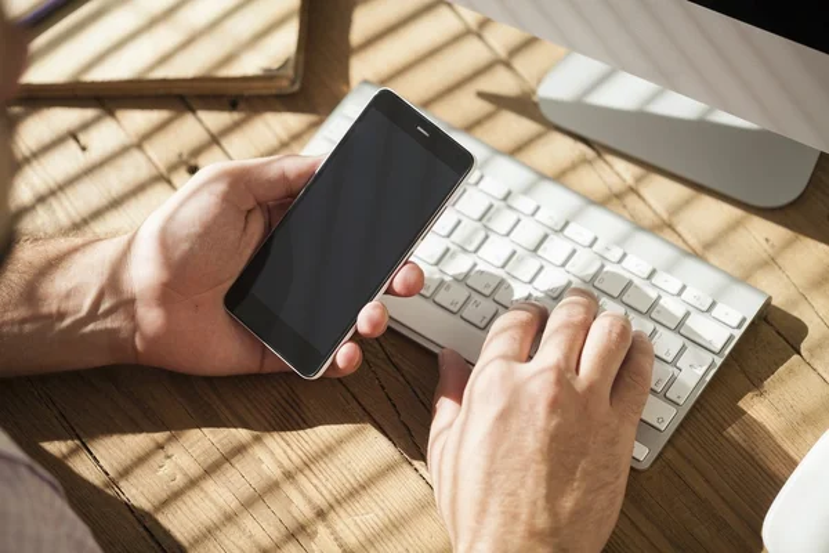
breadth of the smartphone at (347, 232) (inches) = 3
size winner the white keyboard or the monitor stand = white keyboard
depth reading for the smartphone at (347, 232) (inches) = 32
